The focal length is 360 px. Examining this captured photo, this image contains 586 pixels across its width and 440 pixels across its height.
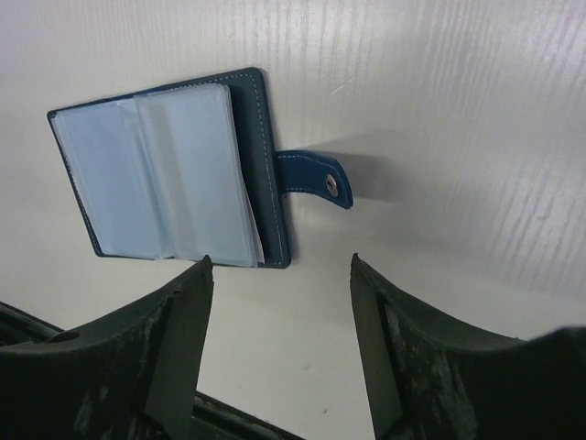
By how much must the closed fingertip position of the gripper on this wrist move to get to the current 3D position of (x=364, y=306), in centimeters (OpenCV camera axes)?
(2.9, 0.8, -3.1)

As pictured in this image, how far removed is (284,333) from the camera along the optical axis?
0.225 meters

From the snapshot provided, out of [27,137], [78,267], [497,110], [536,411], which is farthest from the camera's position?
[78,267]

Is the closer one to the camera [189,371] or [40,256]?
[189,371]

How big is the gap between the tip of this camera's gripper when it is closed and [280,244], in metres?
0.043

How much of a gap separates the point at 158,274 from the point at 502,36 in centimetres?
23.4

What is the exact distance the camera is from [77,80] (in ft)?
0.706

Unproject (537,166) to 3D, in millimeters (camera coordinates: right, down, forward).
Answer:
(95, -22, 140)

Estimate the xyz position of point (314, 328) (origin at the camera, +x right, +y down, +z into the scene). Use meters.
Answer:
(0.011, 0.063, 0.214)

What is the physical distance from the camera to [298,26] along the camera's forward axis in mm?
155

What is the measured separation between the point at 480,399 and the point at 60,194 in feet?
0.961

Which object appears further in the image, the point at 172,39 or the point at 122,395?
the point at 172,39

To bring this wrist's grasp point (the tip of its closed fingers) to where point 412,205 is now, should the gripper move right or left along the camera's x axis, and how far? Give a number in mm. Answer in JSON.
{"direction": "right", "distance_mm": 60}

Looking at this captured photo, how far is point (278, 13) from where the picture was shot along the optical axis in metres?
0.157

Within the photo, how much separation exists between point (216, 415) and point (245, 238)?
0.181 m

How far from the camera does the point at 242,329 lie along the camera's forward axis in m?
0.238

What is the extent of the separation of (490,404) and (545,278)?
0.132 metres

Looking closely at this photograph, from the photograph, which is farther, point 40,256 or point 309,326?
point 40,256

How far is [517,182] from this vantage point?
0.475ft

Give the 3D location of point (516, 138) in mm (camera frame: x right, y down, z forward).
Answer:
(87, -33, 139)

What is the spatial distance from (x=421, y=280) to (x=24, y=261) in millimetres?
333

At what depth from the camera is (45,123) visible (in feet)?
0.788

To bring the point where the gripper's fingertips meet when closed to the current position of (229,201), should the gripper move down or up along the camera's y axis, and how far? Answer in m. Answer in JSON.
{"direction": "up", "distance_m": 0.030}

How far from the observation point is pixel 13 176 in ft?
0.904

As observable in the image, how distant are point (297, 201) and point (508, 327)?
0.388 ft

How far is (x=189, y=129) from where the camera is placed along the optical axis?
0.182 metres

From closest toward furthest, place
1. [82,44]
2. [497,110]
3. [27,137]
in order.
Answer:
1. [497,110]
2. [82,44]
3. [27,137]
